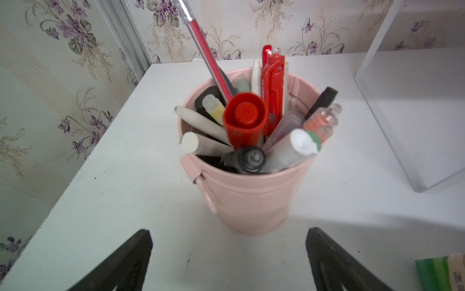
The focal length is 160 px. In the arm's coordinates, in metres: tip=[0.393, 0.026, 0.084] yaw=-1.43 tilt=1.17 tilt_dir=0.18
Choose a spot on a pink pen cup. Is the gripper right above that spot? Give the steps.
Pink pen cup: pixel (251, 197)
Where the gripper would land: (237, 256)
Error right in the picture ≈ 0.014 m
Error up in the picture ≈ 0.014 m
Picture right, in the arm's axes = (cos(yaw), sin(yaw)) = (cos(-1.43), sin(-1.43)) = (0.140, -0.990)
Picture up, in the arm's axes = (-sin(yaw), cos(yaw)) = (0.990, 0.140)
Move = error right · picture right + error up · picture up = 0.014 · (0.140, -0.990) + 0.014 · (0.990, 0.140) = (0.016, -0.012) m
Target = tip + move = (0.393, 0.026) + (0.016, -0.012) = (0.409, 0.014) m
Distance to move = √(0.016² + (-0.012)²) = 0.02000 m
Lined up (within 0.02 m)? 0.02000 ≥ 0.02, so no
